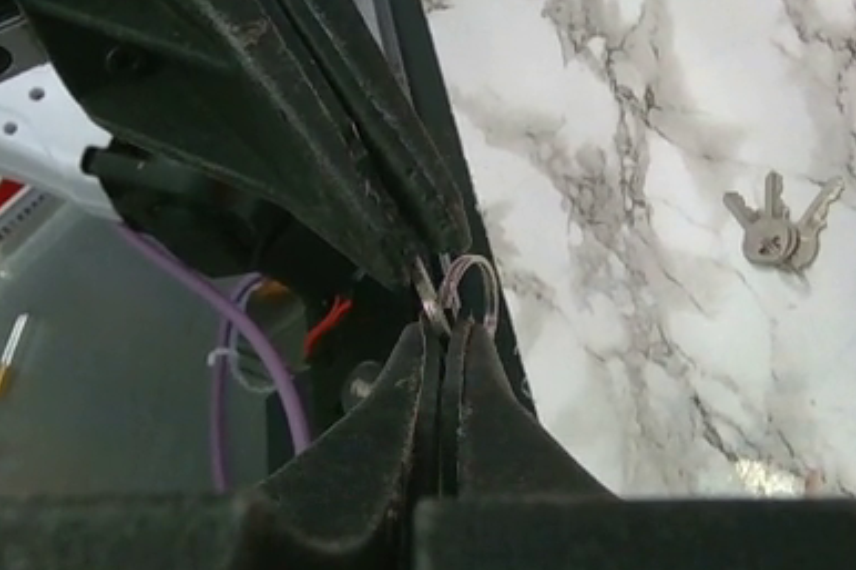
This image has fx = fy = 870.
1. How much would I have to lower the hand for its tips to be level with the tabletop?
7.3 inches.
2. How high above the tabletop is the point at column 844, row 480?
0.0 inches.
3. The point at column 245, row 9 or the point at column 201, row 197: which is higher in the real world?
The point at column 245, row 9.
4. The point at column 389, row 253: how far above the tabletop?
8.6 inches.
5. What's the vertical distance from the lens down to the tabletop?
11.4 inches.
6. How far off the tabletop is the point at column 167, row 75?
9.2 inches.
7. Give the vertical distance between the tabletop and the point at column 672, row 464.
0.0 inches.
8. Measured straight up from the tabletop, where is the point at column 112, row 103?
9.3 inches.
